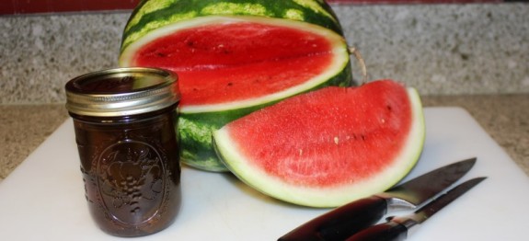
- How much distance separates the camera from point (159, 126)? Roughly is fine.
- I'd say 51 cm.
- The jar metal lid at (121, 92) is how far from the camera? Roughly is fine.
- Maybe 49 cm.
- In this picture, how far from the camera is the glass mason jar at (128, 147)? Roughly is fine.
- Roughly 50 cm from the viewpoint.
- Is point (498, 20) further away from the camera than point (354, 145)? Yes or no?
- Yes
